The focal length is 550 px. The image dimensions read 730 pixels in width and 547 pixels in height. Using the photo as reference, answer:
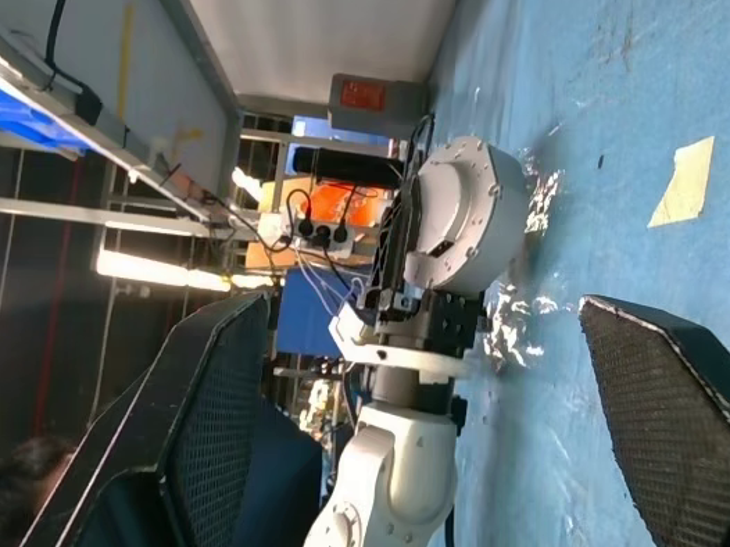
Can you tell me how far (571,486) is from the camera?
0.221 metres

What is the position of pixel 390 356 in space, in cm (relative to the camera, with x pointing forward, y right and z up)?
(29.8, 1.4, -4.5)

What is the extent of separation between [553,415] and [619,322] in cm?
16.9

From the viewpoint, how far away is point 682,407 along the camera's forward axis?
7.3 cm

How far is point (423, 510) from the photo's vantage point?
291 millimetres

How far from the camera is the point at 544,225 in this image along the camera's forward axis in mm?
279

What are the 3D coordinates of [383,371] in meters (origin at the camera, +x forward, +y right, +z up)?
(0.308, 0.010, -0.055)

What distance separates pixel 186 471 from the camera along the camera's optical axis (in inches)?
2.54

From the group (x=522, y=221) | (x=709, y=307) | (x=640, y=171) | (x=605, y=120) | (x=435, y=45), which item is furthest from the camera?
(x=435, y=45)

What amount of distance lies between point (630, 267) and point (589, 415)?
0.061 meters

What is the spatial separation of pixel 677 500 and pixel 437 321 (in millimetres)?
221

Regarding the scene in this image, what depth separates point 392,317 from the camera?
30.6 centimetres

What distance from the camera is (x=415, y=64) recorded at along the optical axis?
2.959 ft

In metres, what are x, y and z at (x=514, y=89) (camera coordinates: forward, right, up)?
(0.377, 0.103, 0.127)

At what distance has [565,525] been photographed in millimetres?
220

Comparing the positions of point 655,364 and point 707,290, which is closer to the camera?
point 655,364

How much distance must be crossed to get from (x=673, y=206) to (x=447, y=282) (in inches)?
5.13

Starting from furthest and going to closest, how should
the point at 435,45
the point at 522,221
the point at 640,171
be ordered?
the point at 435,45
the point at 522,221
the point at 640,171

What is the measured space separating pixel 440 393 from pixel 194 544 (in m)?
0.248

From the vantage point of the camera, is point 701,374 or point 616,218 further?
point 616,218

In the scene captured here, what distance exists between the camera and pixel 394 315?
306 millimetres

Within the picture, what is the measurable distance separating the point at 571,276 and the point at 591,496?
3.56 inches

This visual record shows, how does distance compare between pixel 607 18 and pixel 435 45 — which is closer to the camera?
pixel 607 18
